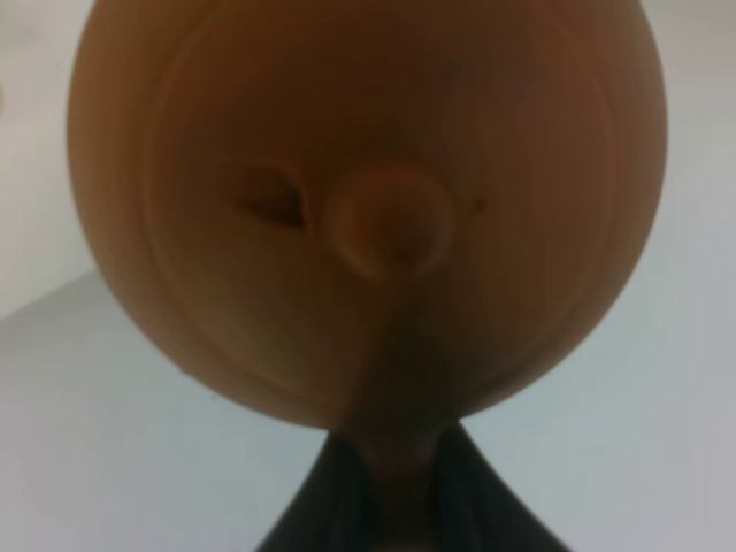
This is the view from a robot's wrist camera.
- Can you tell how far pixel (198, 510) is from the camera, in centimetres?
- Approximately 39.0 centimetres.
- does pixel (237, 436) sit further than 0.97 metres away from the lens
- no
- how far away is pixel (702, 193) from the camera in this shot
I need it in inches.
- Roughly 13.4 inches.
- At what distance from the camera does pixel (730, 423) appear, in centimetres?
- It's 35.3 centimetres away.
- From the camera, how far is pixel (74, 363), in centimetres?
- Approximately 42.4 centimetres.
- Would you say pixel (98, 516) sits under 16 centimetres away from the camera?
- no
